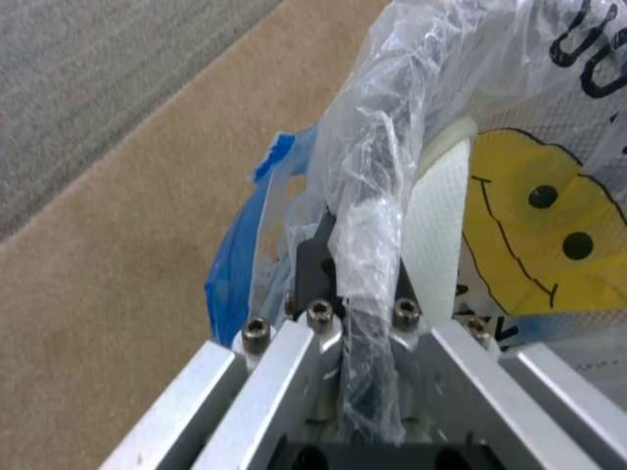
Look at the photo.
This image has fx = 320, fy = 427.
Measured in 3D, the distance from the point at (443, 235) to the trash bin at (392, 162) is 2.6 inches.
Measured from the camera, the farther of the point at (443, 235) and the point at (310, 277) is the point at (443, 235).
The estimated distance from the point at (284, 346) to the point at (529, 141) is 6.5 inches.
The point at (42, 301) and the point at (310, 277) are 15.8 inches apart.
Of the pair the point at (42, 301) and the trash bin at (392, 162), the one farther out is the point at (42, 301).
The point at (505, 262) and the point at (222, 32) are 23.7 inches apart.
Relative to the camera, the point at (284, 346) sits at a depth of 3.3 inches.
